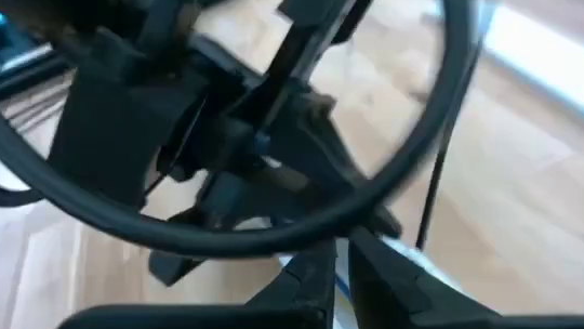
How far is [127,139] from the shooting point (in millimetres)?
116

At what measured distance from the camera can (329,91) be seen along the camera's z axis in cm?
33.4

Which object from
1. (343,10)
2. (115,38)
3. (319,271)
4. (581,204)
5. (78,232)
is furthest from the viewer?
(78,232)

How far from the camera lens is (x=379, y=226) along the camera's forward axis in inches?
6.18

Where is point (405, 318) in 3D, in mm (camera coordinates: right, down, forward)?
(20, 27, 59)

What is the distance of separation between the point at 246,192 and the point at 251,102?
4.0 centimetres

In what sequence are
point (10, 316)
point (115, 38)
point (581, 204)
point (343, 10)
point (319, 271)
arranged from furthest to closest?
point (10, 316) > point (581, 204) > point (343, 10) > point (115, 38) > point (319, 271)

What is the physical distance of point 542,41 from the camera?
298mm

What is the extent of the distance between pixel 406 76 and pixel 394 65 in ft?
0.075

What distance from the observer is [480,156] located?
0.235 m

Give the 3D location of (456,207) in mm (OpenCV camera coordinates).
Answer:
(104, 27, 214)

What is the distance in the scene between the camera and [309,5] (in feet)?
0.432

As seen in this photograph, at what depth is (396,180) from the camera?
101mm

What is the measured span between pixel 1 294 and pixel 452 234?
33.6cm

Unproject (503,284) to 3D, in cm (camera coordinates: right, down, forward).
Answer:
(11.1, 6.3, 17.5)

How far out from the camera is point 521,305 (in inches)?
6.55

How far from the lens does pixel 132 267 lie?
0.258 meters

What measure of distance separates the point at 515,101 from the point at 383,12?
20.8cm

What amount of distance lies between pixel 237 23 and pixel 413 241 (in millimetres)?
410

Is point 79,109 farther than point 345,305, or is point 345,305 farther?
point 345,305

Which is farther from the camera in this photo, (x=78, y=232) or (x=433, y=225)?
(x=78, y=232)

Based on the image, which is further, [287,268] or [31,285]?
[31,285]

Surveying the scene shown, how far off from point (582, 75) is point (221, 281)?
12.09 inches
